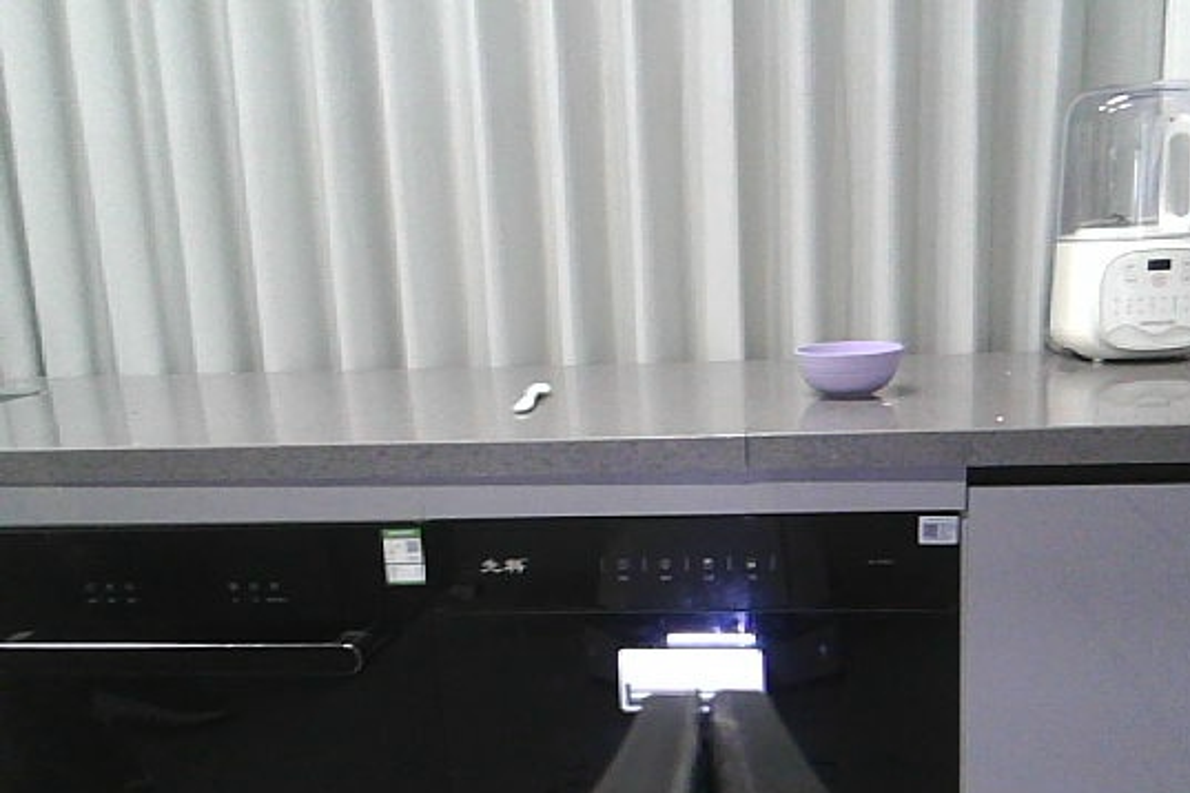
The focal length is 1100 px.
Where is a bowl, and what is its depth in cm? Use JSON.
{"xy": [845, 366], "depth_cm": 130.0}
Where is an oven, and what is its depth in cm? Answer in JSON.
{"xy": [298, 743], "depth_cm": 130.9}
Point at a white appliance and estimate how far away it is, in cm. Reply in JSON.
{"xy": [1135, 249], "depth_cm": 146.0}
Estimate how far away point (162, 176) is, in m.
1.848
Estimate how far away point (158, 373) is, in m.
1.911
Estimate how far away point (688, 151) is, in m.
1.741
